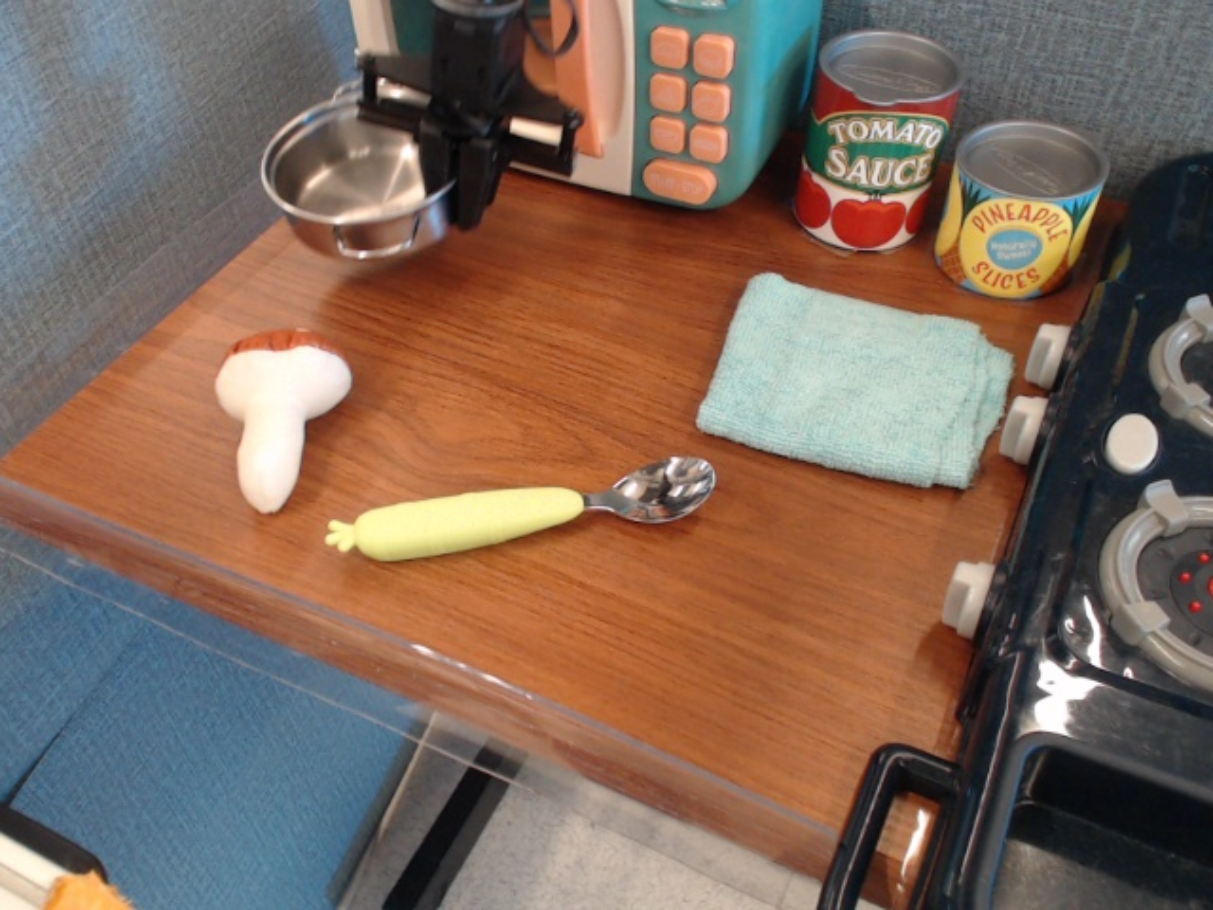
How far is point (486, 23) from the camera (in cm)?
45.6
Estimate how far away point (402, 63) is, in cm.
50.3
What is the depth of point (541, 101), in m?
0.50
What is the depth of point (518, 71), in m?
0.51
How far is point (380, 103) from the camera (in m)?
0.51
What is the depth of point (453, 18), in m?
0.46
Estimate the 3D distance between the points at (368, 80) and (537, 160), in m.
0.08
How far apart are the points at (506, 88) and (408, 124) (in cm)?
4.8
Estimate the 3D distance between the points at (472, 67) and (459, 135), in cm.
3.9
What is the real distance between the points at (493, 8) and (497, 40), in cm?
1.5
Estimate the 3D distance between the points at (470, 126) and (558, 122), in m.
0.04
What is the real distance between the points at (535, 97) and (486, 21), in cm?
5.1
